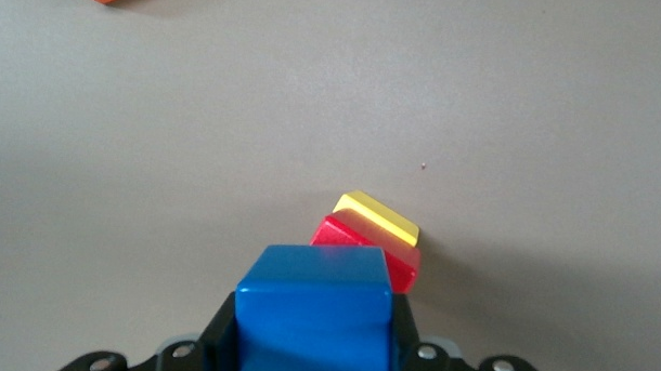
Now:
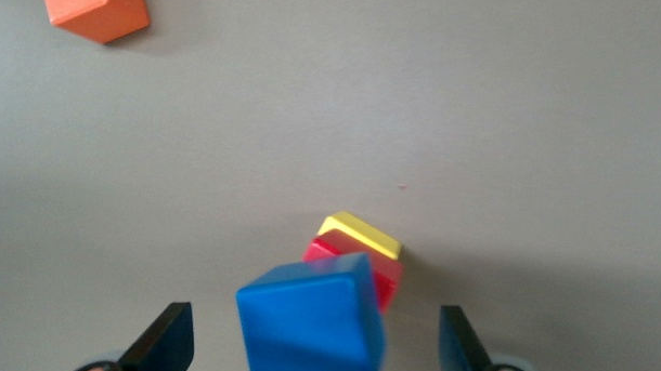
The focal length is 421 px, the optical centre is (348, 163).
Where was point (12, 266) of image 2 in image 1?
[6, 238]
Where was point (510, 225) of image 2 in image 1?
[541, 212]
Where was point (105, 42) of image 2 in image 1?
[107, 2]
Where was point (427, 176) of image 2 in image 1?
[451, 156]
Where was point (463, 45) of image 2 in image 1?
[497, 13]
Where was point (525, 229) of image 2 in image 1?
[557, 217]
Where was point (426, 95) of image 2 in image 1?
[454, 67]
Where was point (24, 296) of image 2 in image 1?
[18, 270]
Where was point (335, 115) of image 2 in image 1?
[353, 86]
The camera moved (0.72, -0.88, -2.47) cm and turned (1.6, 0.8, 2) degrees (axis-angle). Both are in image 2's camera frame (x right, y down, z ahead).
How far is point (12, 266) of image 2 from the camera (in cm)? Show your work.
Same point in image 1: (6, 238)
Lens distortion: small
With the camera's turn undone = (6, 238) rotated by (-1.6, -0.8, -2) degrees = (-3, 263)
Disparity in x = -3 - 12 = -15 px
Pixels from centre = -3 - 348 = -351 px
Depth = (focal length · move right - pixels from centre · move ahead) / disparity = (421 · 0.72 - (-351) · (-2.47)) / (-15) = (303.12 - 866.97) / (-15) = -563.85 / (-15) = 37.6 cm
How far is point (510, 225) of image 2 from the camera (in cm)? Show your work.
Same point in image 1: (541, 212)
Lens distortion: small
With the camera's turn undone = (541, 212) rotated by (-1.6, -0.8, -2) degrees = (536, 217)
Disparity in x = 536 - 510 = 26 px
Pixels from centre = 536 - 348 = 188 px
Depth = (focal length · move right - pixels from centre · move ahead) / disparity = (421 · 0.72 - 188 · (-2.47)) / 26 = (303.12 - (-464.36)) / 26 = 767.48 / 26 = 29.5 cm
